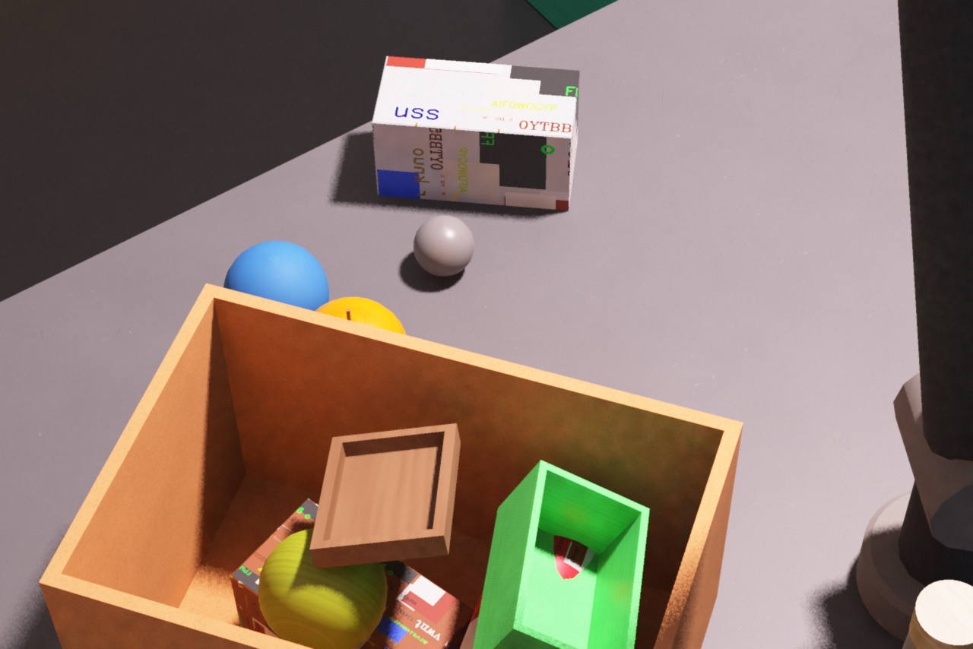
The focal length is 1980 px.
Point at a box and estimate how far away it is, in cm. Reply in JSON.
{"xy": [476, 132], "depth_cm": 129.1}
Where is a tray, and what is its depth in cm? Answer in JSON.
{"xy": [387, 497], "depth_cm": 102.8}
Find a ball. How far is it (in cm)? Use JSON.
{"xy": [443, 245], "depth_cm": 127.4}
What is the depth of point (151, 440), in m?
1.04
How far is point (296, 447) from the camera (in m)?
1.16
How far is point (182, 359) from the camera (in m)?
1.05
